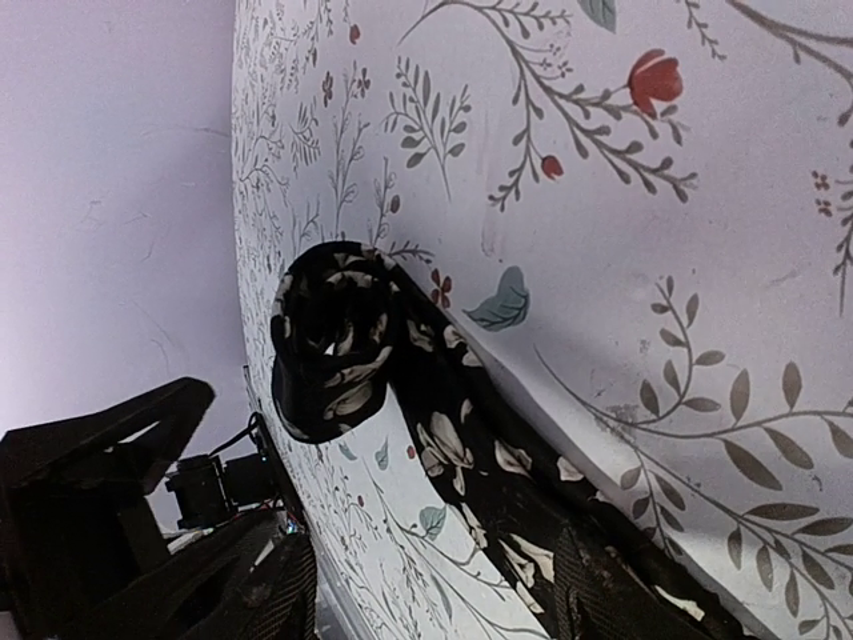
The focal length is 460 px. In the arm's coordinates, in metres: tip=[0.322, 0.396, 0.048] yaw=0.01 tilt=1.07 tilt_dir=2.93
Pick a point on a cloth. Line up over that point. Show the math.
Cloth: at (356, 330)
Where the gripper would land: (519, 512)
Gap right in the image ~ -0.070 m
Gap up in the image ~ 0.034 m
Image right, in the arm's axes = (cos(yaw), sin(yaw)) = (cos(0.01), sin(0.01)) = (1.000, 0.010)
Image up, in the arm's axes = (-sin(yaw), cos(yaw)) = (-0.010, 1.000)
Move = gap right * image right + gap up * image up = -0.070 * (1.000, 0.010) + 0.034 * (-0.010, 1.000) = (-0.070, 0.033) m
Goal = tip + move = (0.322, 0.396) + (-0.070, 0.033) = (0.252, 0.429) m
Distance to move = sqrt((-0.070)**2 + 0.033**2) = 0.077 m
Lined up already (within 0.02 m)? 0.077 >= 0.02, so no
